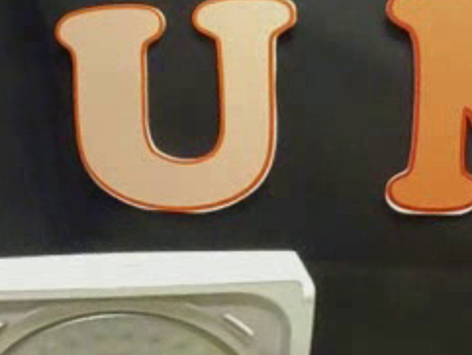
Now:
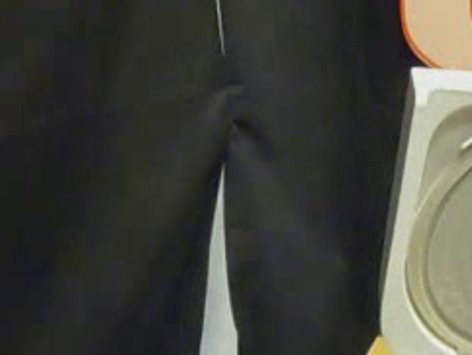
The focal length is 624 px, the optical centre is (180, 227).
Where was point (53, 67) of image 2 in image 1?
out of view
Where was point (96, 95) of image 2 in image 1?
out of view
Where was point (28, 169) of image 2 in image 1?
out of view
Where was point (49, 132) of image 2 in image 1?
out of view
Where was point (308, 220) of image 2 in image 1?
hidden
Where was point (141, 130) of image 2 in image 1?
out of view
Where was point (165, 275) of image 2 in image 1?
out of view
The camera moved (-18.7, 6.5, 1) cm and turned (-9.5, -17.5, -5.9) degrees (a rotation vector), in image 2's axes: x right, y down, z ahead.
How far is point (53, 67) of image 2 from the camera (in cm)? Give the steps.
Match in image 1: out of view, so can't triangulate
Depth ≈ 66.2 cm
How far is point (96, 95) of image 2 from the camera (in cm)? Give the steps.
Match in image 1: out of view, so can't triangulate
Depth ≈ 74.3 cm
